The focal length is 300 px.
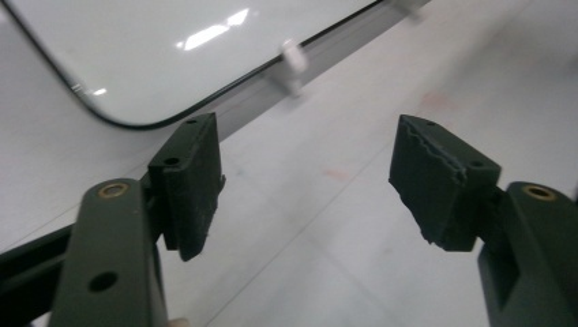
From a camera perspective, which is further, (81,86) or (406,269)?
(406,269)

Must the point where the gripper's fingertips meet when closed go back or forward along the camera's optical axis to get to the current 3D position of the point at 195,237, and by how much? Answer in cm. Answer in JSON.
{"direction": "back", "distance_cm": 2.2}

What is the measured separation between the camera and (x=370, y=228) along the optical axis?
0.167 m

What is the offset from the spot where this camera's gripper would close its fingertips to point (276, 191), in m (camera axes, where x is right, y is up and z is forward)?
(-0.012, -0.021, 0.065)

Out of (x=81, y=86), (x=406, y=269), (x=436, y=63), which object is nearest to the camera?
(x=81, y=86)

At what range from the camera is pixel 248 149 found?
0.613 ft

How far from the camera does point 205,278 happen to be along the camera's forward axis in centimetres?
14.3

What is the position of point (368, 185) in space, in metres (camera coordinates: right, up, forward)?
(0.049, -0.014, 0.182)

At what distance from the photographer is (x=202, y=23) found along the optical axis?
0.163 m

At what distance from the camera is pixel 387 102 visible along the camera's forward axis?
0.731ft

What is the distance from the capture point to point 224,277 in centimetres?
14.5

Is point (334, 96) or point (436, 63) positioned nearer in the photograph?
point (334, 96)

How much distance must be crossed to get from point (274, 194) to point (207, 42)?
0.093m

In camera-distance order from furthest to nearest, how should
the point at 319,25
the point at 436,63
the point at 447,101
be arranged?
1. the point at 436,63
2. the point at 447,101
3. the point at 319,25

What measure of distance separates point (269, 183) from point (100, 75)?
10.1 cm

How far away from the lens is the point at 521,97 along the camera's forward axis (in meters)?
0.245

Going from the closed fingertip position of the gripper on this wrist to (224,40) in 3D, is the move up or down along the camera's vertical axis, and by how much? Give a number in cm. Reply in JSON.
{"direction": "up", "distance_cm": 6.6}

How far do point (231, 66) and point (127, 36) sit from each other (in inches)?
2.10

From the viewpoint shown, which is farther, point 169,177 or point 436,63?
point 436,63

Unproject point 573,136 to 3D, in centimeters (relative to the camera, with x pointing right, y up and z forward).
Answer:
(21.9, 2.1, 22.7)

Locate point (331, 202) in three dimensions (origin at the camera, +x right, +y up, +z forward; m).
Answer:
(0.025, -0.022, 0.173)

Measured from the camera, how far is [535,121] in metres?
0.231

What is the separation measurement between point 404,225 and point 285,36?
138 mm

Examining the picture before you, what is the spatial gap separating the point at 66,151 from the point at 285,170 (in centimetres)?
12.9

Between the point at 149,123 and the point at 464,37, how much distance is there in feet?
0.955

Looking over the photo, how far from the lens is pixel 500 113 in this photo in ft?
0.759

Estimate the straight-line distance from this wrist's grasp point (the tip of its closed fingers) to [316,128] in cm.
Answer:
9.7
